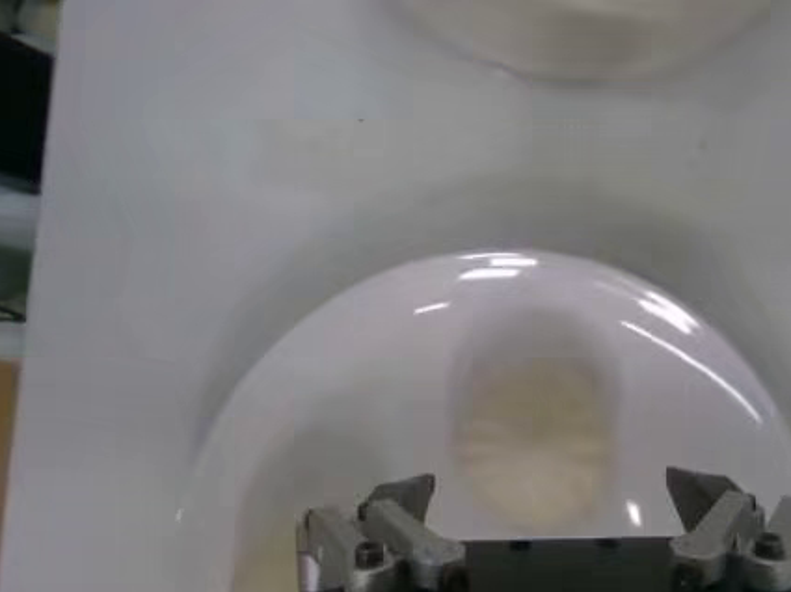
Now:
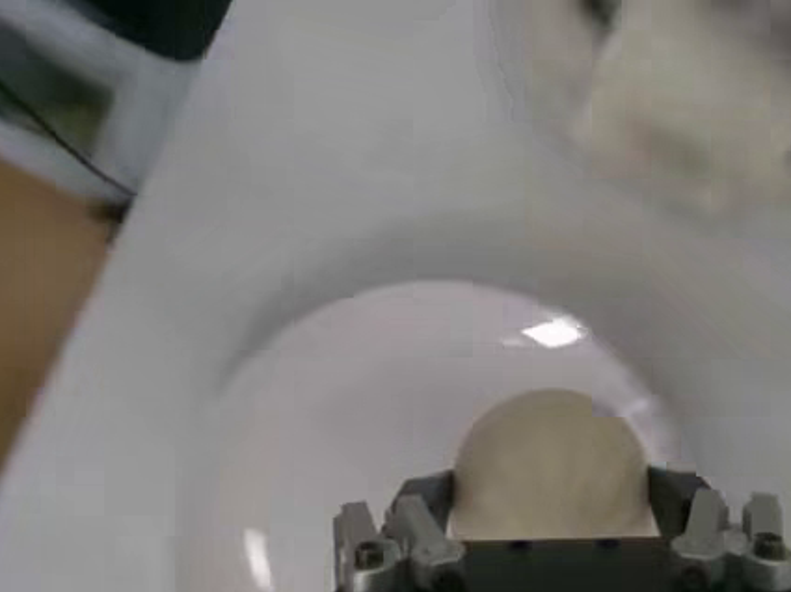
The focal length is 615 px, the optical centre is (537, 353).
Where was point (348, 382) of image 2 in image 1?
[335, 429]
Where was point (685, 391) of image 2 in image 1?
[740, 288]
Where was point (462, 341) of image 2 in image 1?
[448, 329]
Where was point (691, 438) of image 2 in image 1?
[769, 340]
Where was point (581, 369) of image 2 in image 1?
[602, 306]
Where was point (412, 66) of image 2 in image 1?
[274, 45]
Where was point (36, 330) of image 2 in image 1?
hidden
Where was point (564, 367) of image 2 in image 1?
[581, 312]
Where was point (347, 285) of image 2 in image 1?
[294, 319]
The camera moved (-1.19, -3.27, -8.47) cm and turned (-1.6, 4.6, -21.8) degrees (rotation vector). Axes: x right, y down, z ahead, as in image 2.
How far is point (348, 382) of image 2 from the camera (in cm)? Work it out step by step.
Match in image 1: (335, 429)
Lens distortion: small
Corrected for the turn = (335, 429) rotated by (1.6, -4.6, 21.8) degrees = (269, 322)
Disparity in x = 269 - 348 = -79 px
Pixels from centre = 269 - 537 = -268 px
Depth = (focal length * move right - pixels from centre * move ahead) / disparity = (615 * (-1.19) - (-268) * (-8.47)) / (-79) = (-731.85 - 2269.96) / (-79) = -3001.81 / (-79) = 38.0 cm
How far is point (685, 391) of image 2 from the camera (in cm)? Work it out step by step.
Match in image 1: (740, 288)
Lens distortion: small
Corrected for the turn = (740, 288) rotated by (1.6, -4.6, 21.8) degrees = (700, 342)
Disparity in y = 342 - 391 = -49 px
Pixels from centre = 342 - 353 = -11 px
Depth = (focal length * move down - pixels from centre * move ahead) / disparity = (615 * (-3.27) - (-11) * (-8.47)) / (-49) = (-2011.05 - 93.17) / (-49) = -2104.22 / (-49) = 42.9 cm
